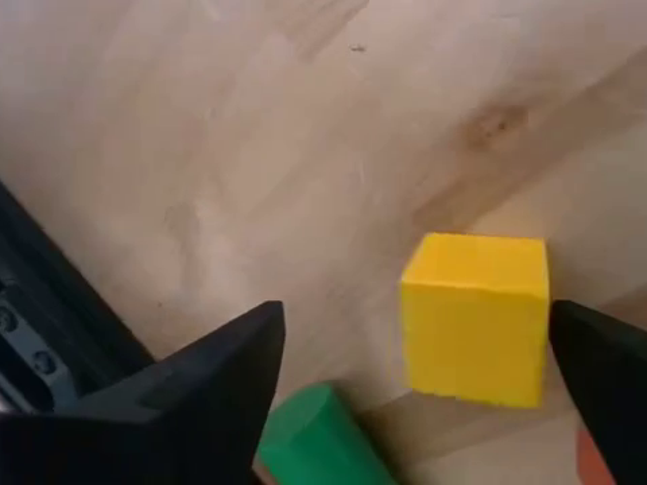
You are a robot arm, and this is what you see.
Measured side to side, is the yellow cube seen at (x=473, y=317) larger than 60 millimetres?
No
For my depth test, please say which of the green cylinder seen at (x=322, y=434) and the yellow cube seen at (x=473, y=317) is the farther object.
The green cylinder sits farther back.
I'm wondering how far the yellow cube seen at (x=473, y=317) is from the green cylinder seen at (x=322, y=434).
Roughly 6.7 centimetres.
